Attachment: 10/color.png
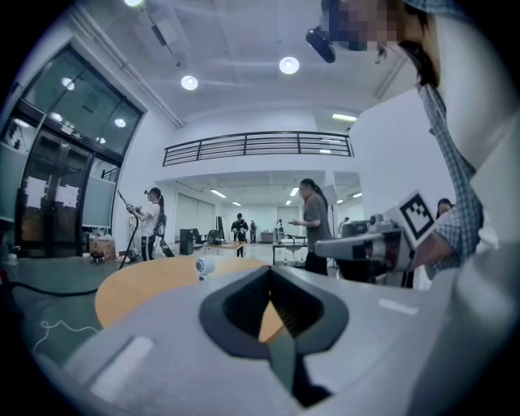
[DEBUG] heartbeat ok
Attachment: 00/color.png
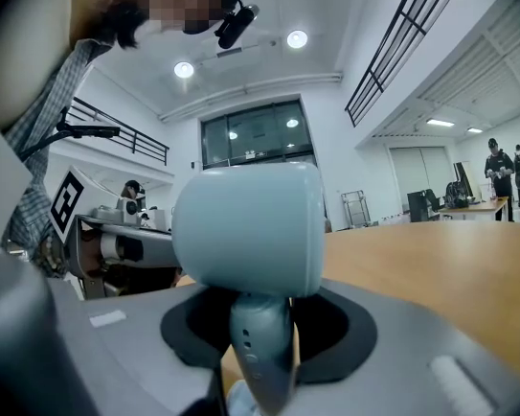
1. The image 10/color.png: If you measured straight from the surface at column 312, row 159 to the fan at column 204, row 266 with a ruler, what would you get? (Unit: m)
2.64
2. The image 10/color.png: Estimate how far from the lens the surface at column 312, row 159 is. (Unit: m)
2.34
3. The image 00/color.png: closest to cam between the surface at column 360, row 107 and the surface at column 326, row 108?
surface at column 360, row 107
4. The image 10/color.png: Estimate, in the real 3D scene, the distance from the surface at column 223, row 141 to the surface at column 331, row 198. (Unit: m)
2.79
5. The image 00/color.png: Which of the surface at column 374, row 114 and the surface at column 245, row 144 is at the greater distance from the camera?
surface at column 245, row 144
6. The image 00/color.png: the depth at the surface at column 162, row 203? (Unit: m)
3.61
